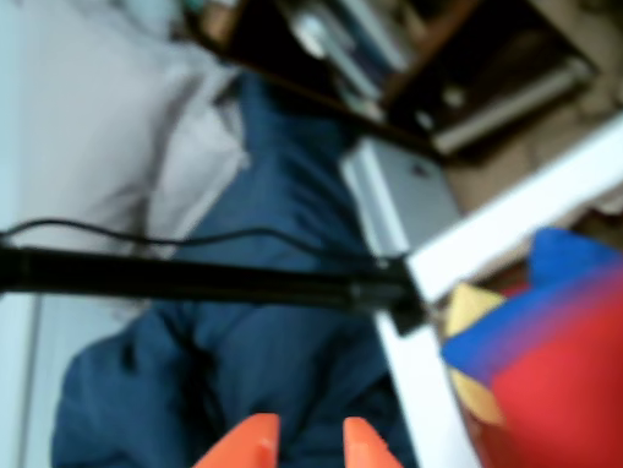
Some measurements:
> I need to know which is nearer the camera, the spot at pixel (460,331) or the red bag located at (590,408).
red bag located at (590,408)
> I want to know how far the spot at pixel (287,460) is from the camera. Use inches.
20
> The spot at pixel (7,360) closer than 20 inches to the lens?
no
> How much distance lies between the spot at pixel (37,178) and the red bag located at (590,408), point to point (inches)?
33
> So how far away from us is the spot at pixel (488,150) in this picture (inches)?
31
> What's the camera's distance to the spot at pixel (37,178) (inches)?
29
